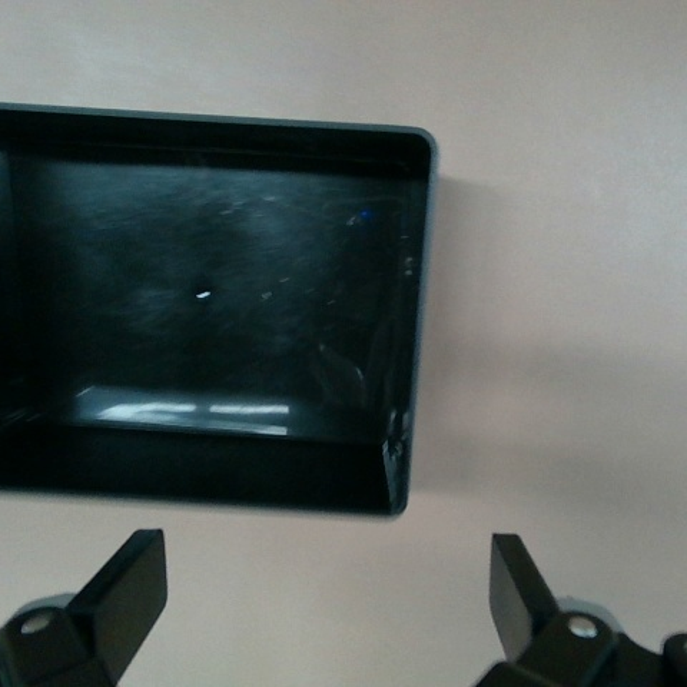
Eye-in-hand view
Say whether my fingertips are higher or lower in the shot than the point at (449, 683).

In the shot, the fingertips appear higher than the point at (449, 683).

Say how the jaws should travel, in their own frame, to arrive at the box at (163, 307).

To land the fingertips on the box, translate the gripper 14.7 centimetres to the left, 5.9 centimetres up and 27.6 centimetres forward.

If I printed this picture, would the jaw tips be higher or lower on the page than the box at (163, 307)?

The jaw tips are lower in the picture.

